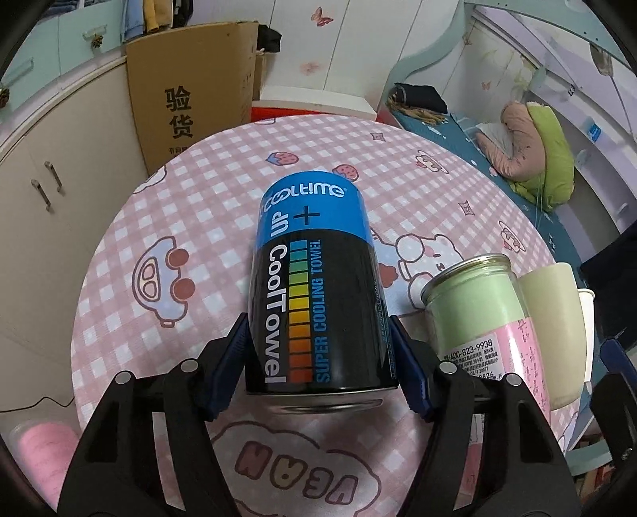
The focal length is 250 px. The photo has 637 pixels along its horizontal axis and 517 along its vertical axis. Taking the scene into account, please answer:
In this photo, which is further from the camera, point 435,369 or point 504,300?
point 504,300

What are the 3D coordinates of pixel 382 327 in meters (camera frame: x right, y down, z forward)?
(0.025, 0.028, 0.090)

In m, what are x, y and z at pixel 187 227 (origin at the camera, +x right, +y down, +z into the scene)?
(-0.099, -0.021, 0.165)

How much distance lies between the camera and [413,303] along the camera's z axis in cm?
16.4

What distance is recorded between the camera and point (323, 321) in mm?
80

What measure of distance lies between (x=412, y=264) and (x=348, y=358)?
0.130m

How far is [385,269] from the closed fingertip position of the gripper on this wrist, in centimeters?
7.1

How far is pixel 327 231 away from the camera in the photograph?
0.333 feet

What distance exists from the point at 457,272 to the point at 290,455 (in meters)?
0.134

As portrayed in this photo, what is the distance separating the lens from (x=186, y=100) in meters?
0.629

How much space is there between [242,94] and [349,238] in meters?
0.876

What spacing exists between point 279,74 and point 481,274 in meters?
1.524

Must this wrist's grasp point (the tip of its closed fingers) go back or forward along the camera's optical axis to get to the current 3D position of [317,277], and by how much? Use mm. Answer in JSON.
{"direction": "back", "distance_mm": 41}

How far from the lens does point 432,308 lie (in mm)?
131

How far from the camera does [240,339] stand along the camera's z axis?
0.091m

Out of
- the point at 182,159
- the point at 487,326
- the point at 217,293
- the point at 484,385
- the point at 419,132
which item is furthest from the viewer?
the point at 419,132

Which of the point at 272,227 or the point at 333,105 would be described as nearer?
the point at 272,227

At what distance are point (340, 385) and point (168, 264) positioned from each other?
0.138 m

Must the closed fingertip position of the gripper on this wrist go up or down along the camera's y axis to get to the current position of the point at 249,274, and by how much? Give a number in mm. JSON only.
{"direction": "up", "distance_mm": 23}

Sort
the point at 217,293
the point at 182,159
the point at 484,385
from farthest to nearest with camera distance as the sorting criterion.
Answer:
the point at 182,159 → the point at 217,293 → the point at 484,385

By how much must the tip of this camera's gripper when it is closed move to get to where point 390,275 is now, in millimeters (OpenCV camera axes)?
(53, -21, 44)

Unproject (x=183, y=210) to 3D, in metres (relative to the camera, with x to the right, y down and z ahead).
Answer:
(-0.109, -0.037, 0.174)

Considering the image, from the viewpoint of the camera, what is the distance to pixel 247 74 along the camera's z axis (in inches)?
27.51

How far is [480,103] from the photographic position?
1.243m

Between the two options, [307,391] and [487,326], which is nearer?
[307,391]

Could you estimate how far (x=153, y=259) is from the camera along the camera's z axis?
14.4cm
